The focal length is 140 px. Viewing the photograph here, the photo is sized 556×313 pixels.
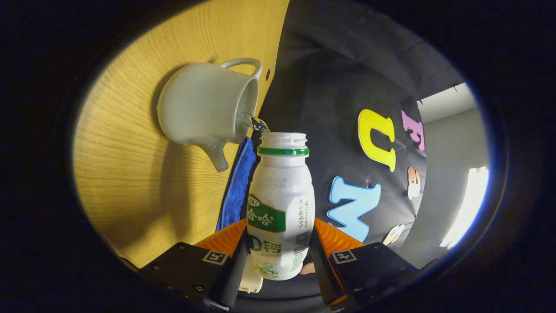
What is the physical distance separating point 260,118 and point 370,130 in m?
0.533

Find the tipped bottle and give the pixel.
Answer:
(280, 204)

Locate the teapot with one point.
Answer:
(204, 106)

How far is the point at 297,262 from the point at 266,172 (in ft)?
0.378

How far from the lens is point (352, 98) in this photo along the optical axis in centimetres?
56.8

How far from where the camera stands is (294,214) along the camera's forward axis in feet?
0.297

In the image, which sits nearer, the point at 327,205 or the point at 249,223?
the point at 249,223

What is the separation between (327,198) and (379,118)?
0.575m

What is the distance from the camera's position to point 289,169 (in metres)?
0.093

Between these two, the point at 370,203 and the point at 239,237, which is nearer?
the point at 239,237

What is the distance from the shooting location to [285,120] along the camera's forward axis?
54.1 centimetres

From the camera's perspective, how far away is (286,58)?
496mm

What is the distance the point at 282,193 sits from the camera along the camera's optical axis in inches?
3.51

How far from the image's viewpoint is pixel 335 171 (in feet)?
1.668

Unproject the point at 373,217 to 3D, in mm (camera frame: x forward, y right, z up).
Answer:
(504, 457, -314)

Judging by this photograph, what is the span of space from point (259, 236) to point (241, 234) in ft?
0.061

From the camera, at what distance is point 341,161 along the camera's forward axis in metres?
0.517

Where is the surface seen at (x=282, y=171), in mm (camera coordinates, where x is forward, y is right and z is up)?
(93, 2, -9)

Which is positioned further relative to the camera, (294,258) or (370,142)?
(370,142)
